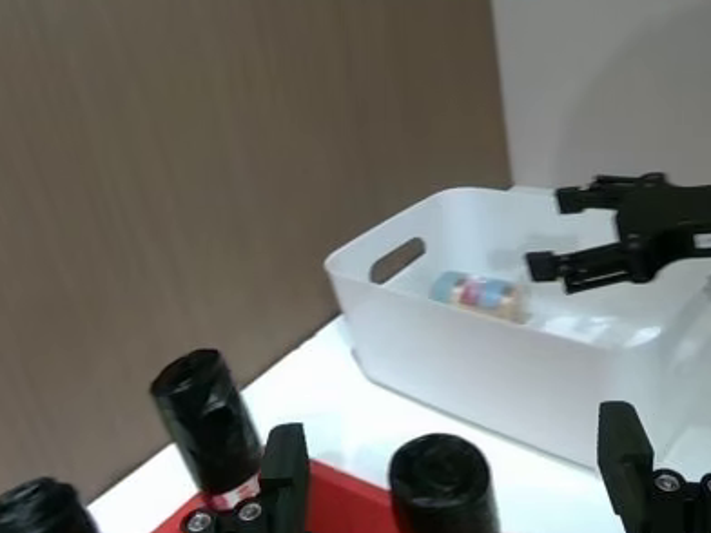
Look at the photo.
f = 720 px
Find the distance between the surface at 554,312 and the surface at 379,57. 32.0 centimetres.
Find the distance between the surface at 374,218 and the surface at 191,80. 27.1 centimetres.
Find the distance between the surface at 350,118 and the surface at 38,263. 33.3 centimetres.
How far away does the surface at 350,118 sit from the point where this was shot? 72.7 centimetres.
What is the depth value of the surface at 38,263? 52.1 centimetres.
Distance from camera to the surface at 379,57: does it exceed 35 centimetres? Yes.
